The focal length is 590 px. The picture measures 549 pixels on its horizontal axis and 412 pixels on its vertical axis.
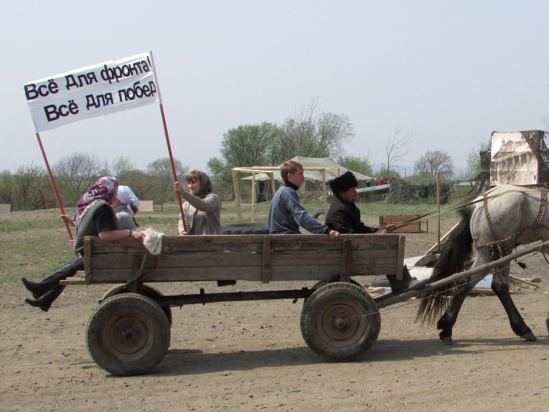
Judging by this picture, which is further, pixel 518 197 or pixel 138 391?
pixel 518 197

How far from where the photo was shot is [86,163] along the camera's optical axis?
1718 inches

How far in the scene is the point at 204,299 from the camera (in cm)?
571

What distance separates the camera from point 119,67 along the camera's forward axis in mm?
5883

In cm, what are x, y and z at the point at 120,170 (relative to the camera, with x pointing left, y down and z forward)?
(1283, -297, 4938)

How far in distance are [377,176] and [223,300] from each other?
176ft

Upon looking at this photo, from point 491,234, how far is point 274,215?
248 cm

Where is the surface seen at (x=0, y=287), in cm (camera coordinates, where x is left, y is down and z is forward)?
(438, 131, 948)

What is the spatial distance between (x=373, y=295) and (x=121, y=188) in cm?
333

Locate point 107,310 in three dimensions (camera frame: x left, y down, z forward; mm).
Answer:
(1455, 913, 5168)

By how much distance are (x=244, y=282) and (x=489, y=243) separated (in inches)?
177

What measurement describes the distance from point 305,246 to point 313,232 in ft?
0.67

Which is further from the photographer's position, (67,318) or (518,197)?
(67,318)

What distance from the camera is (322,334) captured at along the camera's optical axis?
5.45 m

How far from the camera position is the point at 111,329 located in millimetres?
5211

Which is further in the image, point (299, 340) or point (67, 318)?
point (67, 318)

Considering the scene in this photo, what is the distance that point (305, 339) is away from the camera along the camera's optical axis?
17.7ft

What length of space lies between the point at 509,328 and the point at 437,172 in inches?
151

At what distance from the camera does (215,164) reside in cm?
5784

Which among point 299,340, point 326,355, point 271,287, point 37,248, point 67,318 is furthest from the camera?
point 37,248

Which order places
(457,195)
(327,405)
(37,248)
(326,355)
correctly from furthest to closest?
1. (457,195)
2. (37,248)
3. (326,355)
4. (327,405)

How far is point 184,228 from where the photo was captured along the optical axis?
6.16 metres

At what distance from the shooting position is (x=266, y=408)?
14.0ft
